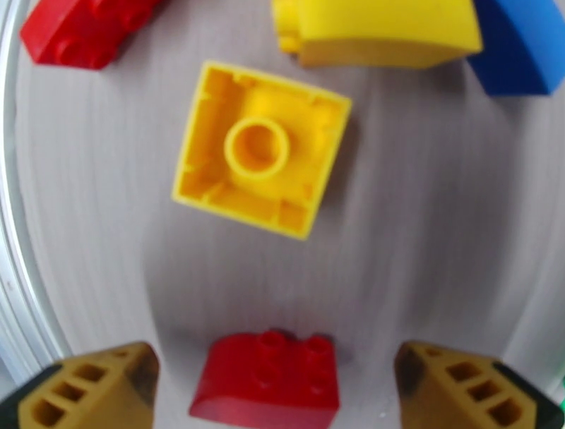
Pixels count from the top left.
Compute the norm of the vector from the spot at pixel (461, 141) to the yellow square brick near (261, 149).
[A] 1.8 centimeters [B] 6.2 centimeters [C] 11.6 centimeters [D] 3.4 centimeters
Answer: B
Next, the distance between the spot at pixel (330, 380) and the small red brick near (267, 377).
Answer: 2.0 centimeters.
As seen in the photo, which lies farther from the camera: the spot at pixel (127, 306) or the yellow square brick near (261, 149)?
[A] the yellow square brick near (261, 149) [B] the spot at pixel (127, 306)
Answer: B
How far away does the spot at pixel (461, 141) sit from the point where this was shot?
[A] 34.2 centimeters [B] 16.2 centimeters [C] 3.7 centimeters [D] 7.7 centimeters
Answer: D
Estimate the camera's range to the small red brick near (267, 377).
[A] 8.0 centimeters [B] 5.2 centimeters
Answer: A
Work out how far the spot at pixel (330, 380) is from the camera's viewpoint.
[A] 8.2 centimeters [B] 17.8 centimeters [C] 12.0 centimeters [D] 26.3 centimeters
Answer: A
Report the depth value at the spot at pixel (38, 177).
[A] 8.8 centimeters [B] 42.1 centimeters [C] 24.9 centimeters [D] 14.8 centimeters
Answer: A
